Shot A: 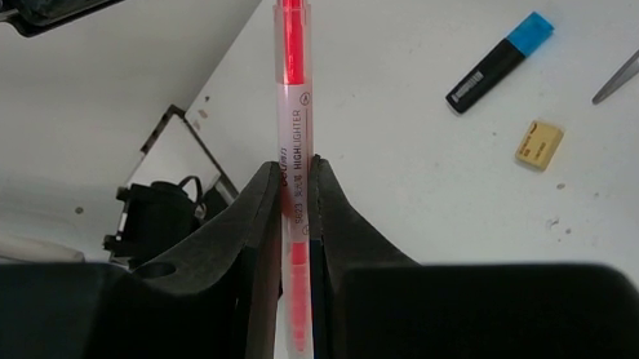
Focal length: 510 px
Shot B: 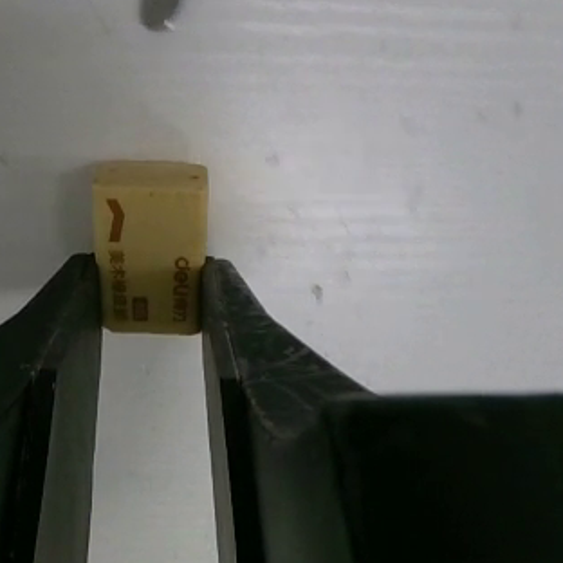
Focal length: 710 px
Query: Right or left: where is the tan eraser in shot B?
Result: Left
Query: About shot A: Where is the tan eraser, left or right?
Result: Right
